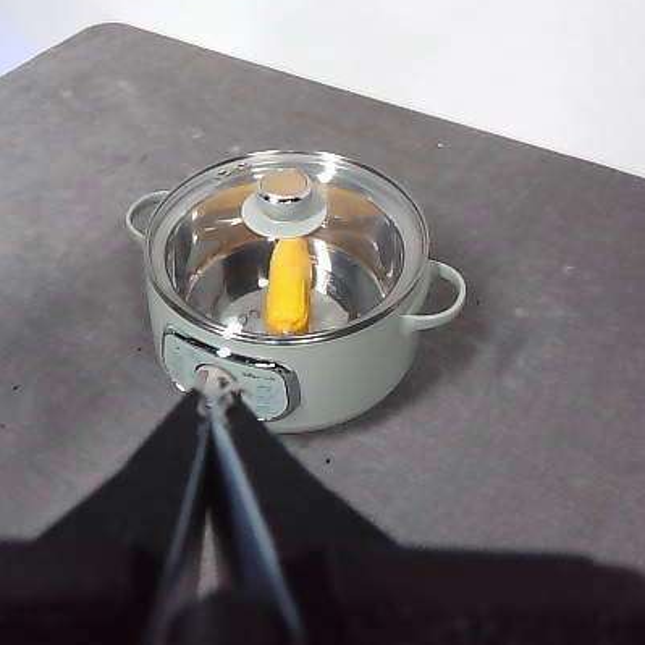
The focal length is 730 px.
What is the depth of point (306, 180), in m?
0.578
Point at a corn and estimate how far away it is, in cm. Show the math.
Location: (286, 288)
Opposite edges: (266, 284), (310, 287)
Span in pixels = √((310 − 266)² + (287 − 284)²) = 44 px
Actual span ≈ 3.8 cm
Depth = focal length × actual span / span in pixels = 730 × 3.8 / 44 = 63.0 cm
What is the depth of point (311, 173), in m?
0.672
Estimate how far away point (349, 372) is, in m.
0.564
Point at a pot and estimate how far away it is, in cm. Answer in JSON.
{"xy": [295, 340], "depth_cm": 53.8}
